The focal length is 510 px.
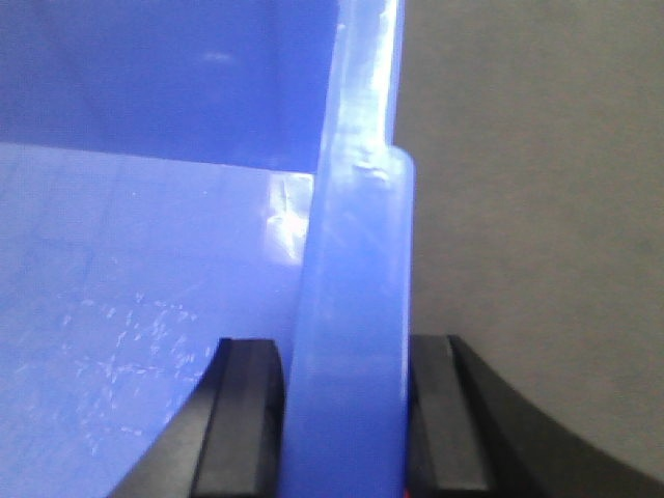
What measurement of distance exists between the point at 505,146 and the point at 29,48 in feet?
1.56

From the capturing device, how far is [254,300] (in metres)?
0.28

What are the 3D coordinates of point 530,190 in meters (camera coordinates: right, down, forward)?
(0.211, -0.044, 0.545)

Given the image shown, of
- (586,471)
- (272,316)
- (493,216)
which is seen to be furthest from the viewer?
(493,216)

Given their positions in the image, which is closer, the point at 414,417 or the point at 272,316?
the point at 414,417

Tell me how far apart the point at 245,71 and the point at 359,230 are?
0.15 metres

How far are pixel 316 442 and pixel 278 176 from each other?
233mm

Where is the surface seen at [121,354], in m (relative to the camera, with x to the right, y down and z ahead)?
(-0.108, 0.063, 0.266)

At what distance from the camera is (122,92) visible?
0.25 m

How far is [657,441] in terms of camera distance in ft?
1.31

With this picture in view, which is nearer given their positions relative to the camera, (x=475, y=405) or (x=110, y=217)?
(x=475, y=405)

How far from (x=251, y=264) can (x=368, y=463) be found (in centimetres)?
20.6

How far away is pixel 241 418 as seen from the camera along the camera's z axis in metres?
0.09

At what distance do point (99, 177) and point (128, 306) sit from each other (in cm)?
8.8

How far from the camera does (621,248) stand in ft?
1.68

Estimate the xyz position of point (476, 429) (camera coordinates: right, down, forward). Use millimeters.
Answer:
(24, 33, 87)

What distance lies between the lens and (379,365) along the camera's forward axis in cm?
9.9

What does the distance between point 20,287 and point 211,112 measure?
14.4 centimetres

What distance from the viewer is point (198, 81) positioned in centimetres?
24.5

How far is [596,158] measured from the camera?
579 millimetres

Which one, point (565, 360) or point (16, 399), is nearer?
point (16, 399)

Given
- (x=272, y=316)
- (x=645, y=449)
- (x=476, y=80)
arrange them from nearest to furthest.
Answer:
(x=272, y=316)
(x=645, y=449)
(x=476, y=80)

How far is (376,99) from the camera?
0.411ft
